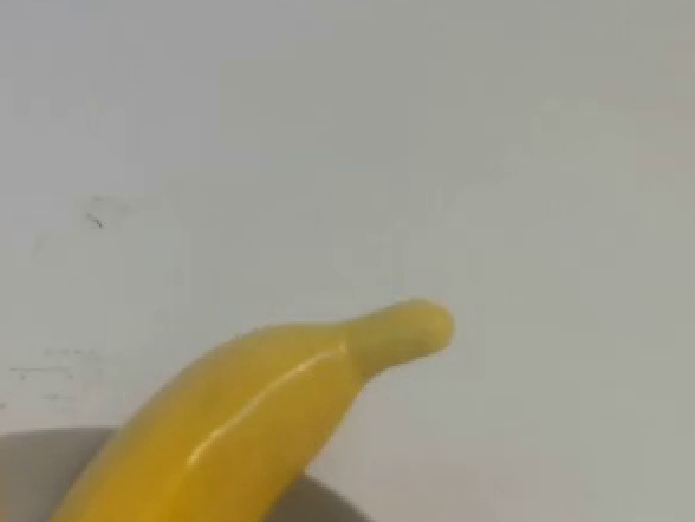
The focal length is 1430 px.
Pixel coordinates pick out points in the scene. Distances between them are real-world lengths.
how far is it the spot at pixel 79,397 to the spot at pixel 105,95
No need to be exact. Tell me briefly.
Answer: Around 8 inches.
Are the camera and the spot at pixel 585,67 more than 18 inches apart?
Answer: Yes
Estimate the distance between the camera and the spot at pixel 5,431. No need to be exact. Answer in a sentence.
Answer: I'd say 17 inches.
